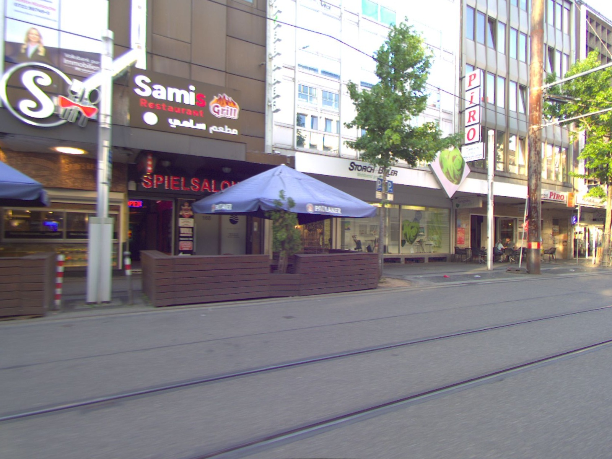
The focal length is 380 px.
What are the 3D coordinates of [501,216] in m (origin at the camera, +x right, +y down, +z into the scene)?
(12.27, -0.76, 23.08)

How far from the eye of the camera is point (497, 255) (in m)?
20.7

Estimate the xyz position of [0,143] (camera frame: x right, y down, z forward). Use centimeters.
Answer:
(-797, -215, 1026)

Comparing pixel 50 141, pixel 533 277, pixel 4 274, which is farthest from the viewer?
pixel 533 277

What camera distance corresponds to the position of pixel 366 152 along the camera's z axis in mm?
11899

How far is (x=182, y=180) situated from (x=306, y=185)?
486cm

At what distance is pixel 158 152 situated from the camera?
427 inches

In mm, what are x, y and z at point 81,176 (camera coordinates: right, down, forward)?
(-6459, -1450, 11172)

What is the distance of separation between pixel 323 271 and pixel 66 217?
7.93 m

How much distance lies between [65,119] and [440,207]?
17.2m

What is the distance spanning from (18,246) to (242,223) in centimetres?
680

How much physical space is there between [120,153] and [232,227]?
15.6ft

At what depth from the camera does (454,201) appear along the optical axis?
61.9 feet

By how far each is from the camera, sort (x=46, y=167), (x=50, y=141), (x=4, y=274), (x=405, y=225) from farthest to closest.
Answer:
(x=405, y=225) → (x=46, y=167) → (x=50, y=141) → (x=4, y=274)

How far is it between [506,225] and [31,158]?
23980 mm

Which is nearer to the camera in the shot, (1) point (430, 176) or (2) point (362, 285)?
(2) point (362, 285)

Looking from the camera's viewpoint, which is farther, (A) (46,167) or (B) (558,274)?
(B) (558,274)

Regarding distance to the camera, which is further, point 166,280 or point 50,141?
point 50,141

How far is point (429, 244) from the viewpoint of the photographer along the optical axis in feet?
66.2

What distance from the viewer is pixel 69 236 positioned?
448 inches

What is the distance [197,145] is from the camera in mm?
10768

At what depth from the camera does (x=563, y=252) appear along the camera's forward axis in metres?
25.3

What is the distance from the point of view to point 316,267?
374 inches
